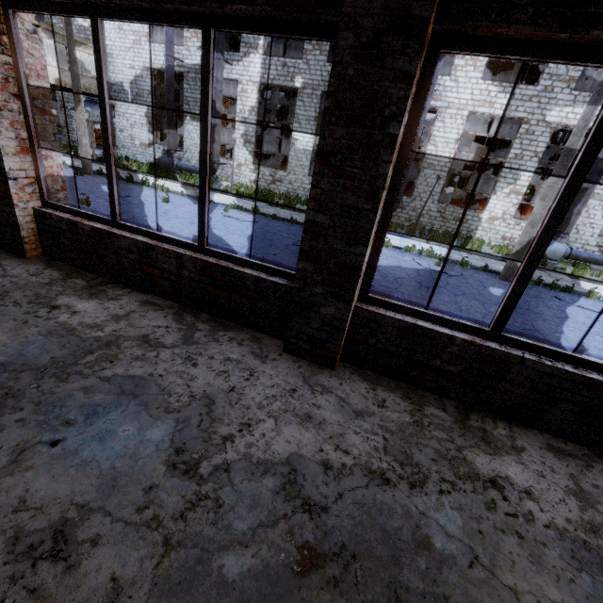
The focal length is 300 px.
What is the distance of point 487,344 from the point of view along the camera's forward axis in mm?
2764

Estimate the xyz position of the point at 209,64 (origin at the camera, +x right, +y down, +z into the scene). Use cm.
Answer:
(-84, -218, 277)

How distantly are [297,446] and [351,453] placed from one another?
423mm

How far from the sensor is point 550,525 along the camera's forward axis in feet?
6.76

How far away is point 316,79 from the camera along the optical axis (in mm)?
19328

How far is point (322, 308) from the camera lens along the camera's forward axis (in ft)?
9.66

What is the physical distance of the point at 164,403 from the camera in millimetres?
2418

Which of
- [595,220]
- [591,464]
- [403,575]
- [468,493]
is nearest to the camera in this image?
[403,575]

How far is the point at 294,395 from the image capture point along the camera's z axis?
9.02 ft

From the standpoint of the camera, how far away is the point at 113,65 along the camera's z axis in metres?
23.5

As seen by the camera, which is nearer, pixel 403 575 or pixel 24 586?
pixel 24 586

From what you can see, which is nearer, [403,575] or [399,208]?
[403,575]

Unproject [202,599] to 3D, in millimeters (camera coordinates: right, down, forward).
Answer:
(-474, 1422, 1438)

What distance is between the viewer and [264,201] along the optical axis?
762 inches

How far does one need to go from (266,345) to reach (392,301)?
4.70 ft

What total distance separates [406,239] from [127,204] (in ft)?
44.1

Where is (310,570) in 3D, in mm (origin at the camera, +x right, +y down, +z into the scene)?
(48, 1437, 1610)

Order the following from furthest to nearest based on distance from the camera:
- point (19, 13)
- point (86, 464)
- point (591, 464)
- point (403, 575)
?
point (19, 13) → point (591, 464) → point (86, 464) → point (403, 575)

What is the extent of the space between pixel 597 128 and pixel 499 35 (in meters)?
0.93

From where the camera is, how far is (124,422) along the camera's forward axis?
221 cm

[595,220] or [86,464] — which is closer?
[86,464]

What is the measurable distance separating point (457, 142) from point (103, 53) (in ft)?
65.8

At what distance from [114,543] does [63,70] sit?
99.9 ft
